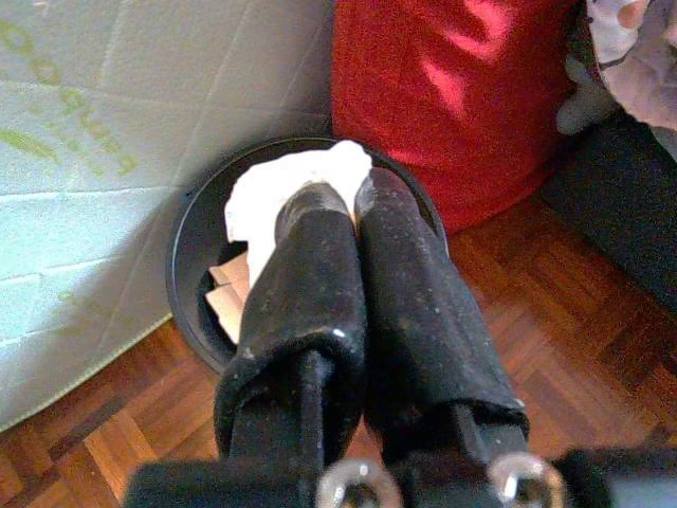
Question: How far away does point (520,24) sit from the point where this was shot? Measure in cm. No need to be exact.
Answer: 39 cm

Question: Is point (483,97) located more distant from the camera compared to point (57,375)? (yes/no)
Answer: no

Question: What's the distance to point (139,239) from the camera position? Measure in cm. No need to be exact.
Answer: 50 cm

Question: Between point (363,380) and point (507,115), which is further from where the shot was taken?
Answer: point (507,115)

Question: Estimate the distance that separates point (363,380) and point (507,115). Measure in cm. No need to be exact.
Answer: 52 cm

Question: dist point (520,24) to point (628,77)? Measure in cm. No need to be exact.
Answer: 15 cm

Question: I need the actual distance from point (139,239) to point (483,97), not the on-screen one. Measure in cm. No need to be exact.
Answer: 42 cm

